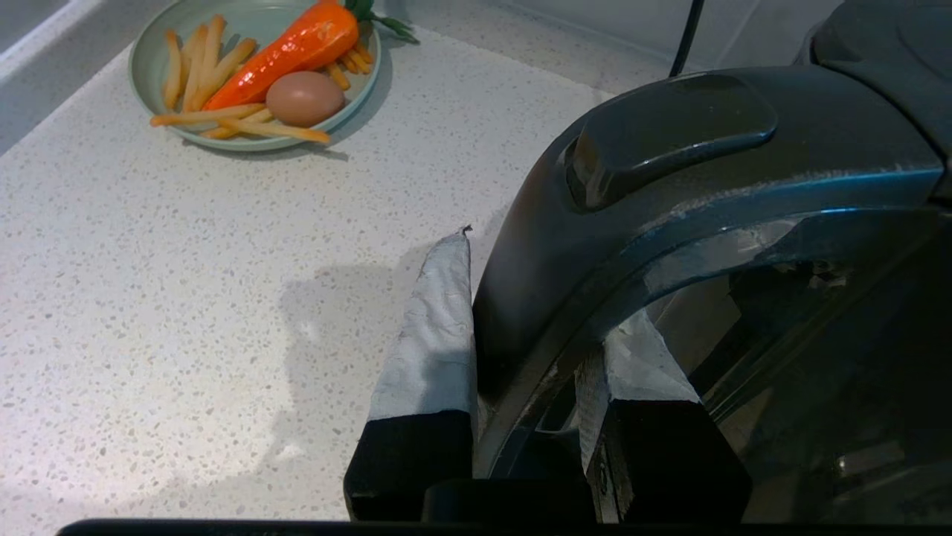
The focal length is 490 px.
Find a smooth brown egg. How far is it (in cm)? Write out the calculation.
Pixel: (305, 99)
Edge pixels: (274, 118), (332, 79)
Span in pixels = sqrt((332 - 274)^2 + (118 - 79)^2) = 70 px
Physical span: about 5.4 cm
Distance = focal length * physical span / span in pixels = 490 * 5.4 / 70 = 37.8 cm
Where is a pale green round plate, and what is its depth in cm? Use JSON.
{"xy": [149, 74], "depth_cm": 39.7}
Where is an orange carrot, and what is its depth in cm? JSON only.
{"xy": [287, 49], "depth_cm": 39.1}
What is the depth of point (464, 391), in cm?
8.7
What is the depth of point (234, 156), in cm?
38.8
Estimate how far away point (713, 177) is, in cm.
8.1
